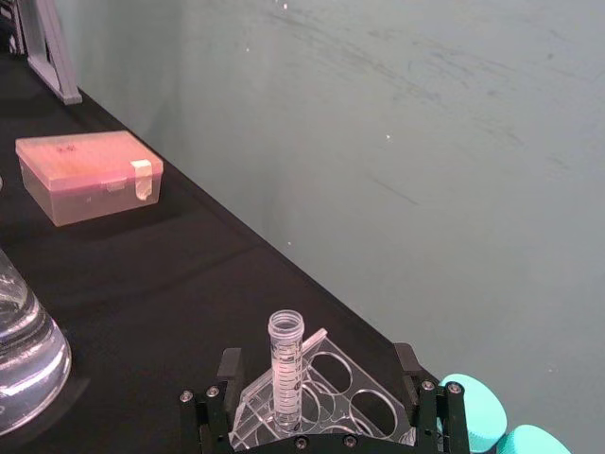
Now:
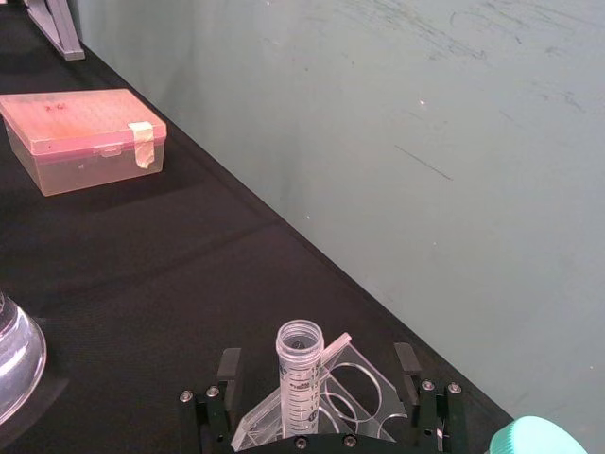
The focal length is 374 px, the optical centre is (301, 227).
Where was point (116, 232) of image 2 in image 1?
[121, 256]
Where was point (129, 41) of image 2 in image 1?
[114, 81]
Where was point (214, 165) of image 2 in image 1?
[204, 195]
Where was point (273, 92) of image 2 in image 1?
[254, 128]
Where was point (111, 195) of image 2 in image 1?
[114, 224]
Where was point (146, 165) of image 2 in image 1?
[144, 198]
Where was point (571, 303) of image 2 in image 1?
[527, 311]
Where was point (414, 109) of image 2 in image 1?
[381, 142]
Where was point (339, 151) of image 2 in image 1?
[316, 181]
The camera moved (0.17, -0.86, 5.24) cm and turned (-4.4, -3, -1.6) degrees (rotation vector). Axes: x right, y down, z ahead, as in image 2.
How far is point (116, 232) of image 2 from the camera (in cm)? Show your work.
Same point in image 1: (121, 256)
Lens distortion: small
Without the rotation = (121, 256) rotated by (4.4, 3, 1.6) degrees = (145, 222)
Shift in x = 145 - 116 = 29 px
Pixels from centre = 145 - 301 = -156 px
Depth = (focal length * move right - pixels from centre * move ahead) / shift = (374 * 0.17 - (-156) * 5.24) / 29 = (63.58 - (-817.44)) / 29 = 881.02 / 29 = 30.4 cm
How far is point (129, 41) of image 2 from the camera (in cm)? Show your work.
Same point in image 1: (114, 81)
Lens distortion: small
Without the rotation = (114, 81) rotated by (4.4, 3, 1.6) degrees = (137, 46)
Shift in x = 137 - 129 = 8 px, too small to triangulate
Estimated depth ≈ 114.7 cm
